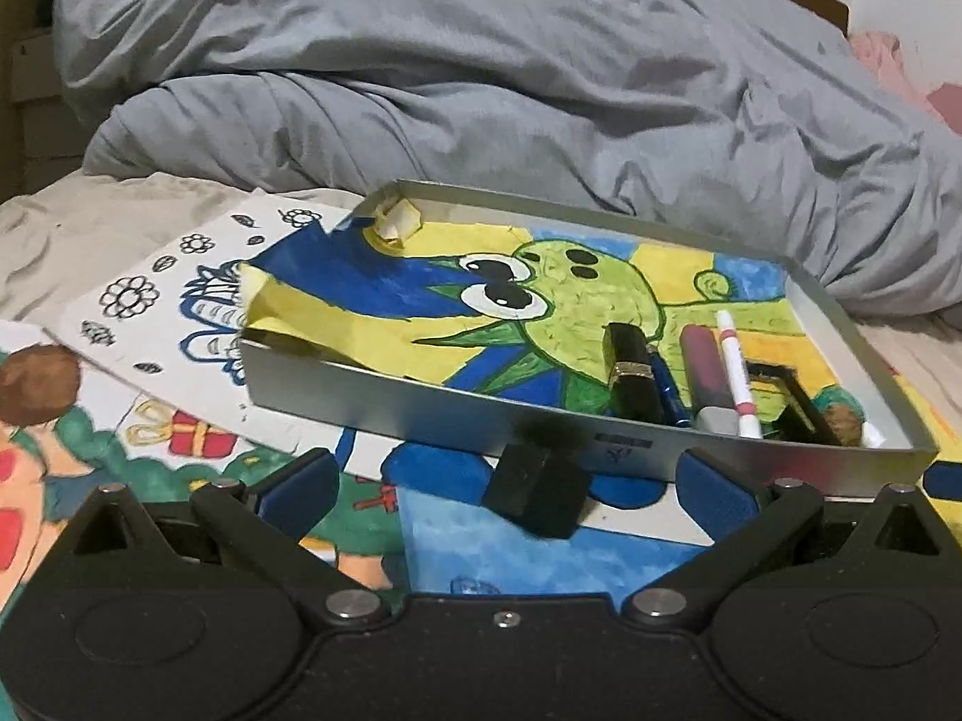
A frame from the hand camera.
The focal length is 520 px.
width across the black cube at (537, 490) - 0.038 m
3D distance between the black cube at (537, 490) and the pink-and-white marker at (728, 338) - 0.188 m
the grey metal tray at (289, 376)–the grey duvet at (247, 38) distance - 0.438 m
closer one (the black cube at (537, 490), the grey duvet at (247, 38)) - the black cube
